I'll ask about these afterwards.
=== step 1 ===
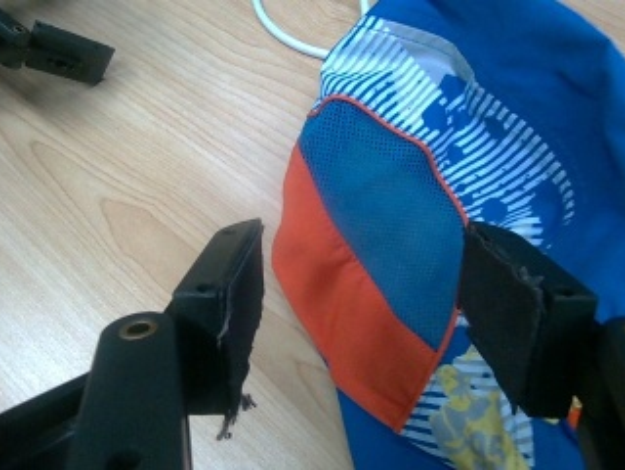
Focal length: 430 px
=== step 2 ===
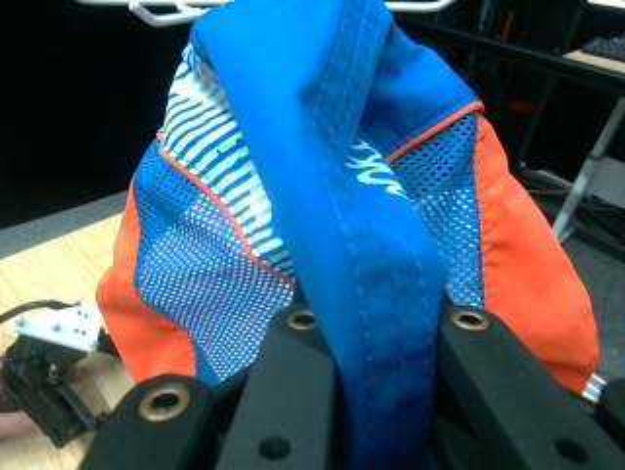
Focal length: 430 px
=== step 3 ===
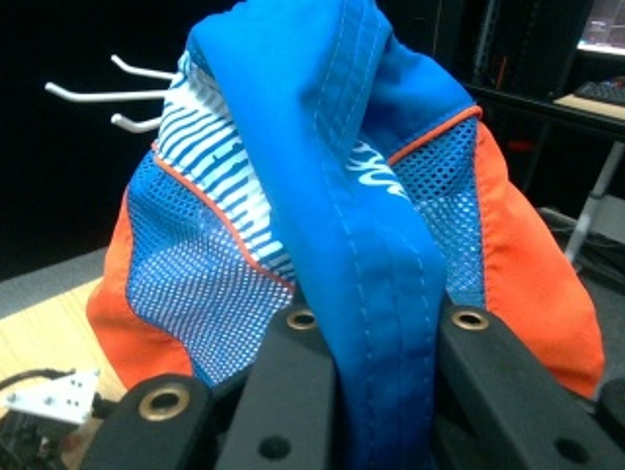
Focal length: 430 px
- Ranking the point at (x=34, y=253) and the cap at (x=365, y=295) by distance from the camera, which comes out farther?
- The point at (x=34, y=253) is farther.
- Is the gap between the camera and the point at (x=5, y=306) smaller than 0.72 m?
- no
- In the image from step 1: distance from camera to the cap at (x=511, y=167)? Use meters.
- Estimated at 0.167 m.
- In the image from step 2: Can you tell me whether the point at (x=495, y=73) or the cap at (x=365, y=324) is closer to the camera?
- Looks like the cap at (x=365, y=324).
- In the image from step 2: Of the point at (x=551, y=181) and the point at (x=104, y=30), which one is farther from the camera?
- The point at (x=551, y=181), it's more distant.
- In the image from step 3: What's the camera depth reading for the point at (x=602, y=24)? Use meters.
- Depth: 1.367 m.
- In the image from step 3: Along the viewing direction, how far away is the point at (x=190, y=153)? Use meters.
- Somewhere near 0.113 m.
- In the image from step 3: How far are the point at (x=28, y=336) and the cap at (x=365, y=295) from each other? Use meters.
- Roughly 0.685 m.
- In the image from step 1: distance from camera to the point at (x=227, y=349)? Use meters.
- The point at (x=227, y=349) sits about 0.075 m away.
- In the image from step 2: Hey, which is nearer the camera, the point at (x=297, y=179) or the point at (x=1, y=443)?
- The point at (x=297, y=179).
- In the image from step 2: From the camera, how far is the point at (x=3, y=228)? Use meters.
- 1.405 m.
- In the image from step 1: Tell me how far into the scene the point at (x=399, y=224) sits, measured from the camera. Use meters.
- About 0.176 m.
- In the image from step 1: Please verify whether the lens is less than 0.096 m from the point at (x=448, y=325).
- no
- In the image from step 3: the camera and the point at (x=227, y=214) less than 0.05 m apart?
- no
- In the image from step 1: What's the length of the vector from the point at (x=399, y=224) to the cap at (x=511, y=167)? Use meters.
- Just about 0.049 m.
